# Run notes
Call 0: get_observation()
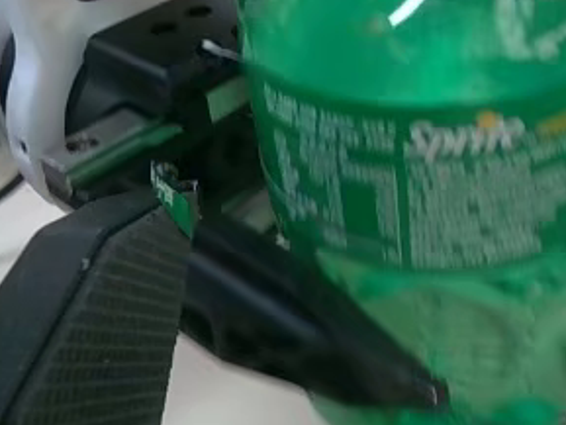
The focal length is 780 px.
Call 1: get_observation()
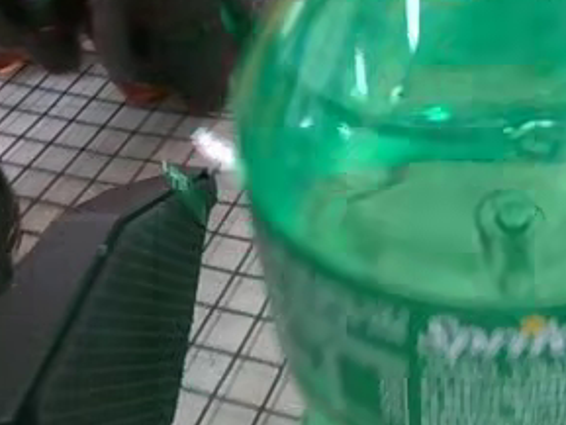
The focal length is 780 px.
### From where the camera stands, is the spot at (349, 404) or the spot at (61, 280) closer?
the spot at (61, 280)

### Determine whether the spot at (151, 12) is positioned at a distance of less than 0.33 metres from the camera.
yes

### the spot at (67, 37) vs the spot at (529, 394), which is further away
the spot at (67, 37)

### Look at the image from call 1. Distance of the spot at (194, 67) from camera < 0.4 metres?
yes

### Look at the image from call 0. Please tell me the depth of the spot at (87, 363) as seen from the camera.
~0.073 metres

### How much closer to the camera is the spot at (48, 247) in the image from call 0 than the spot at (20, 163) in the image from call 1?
0.211 metres

